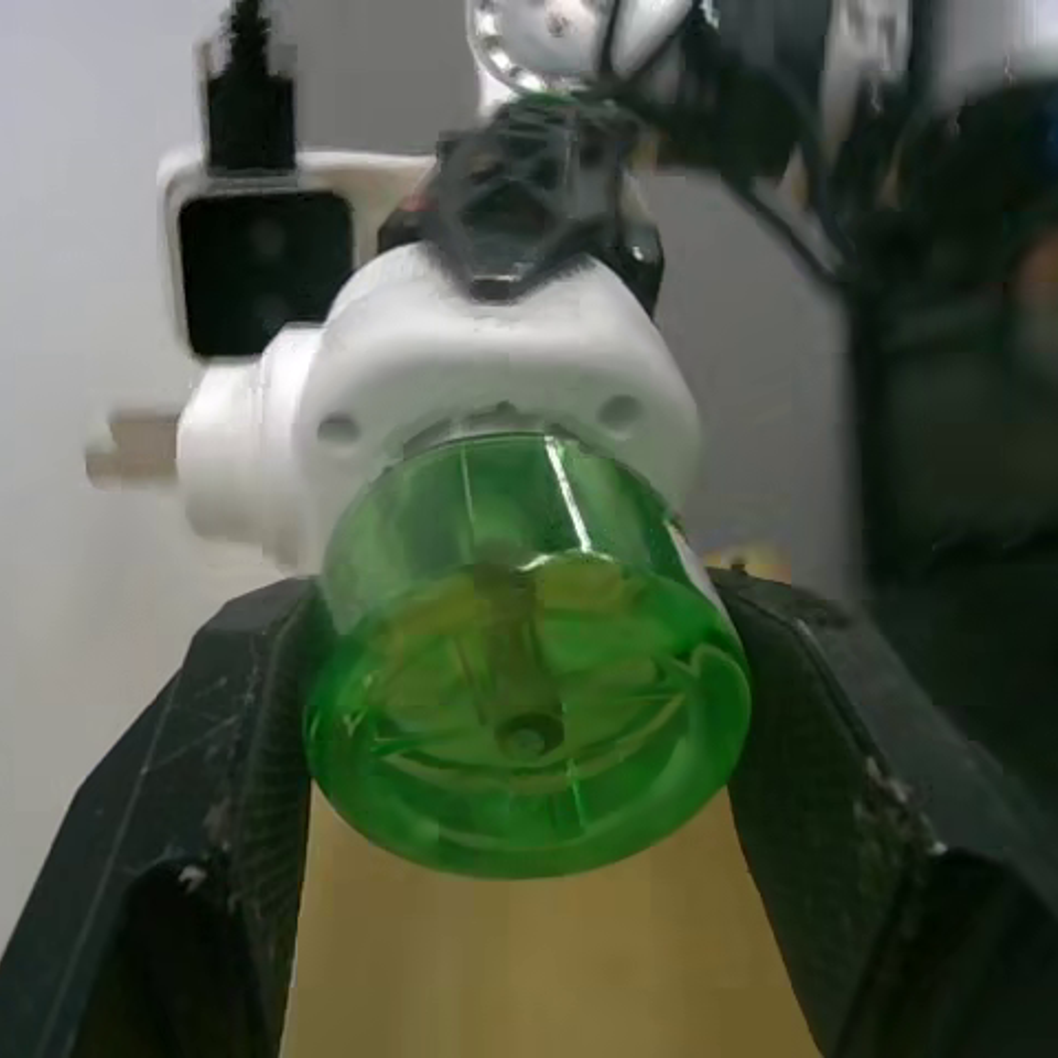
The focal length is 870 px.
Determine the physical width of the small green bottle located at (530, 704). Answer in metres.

0.036 m

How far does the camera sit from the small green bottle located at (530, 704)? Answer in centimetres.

7.9 cm

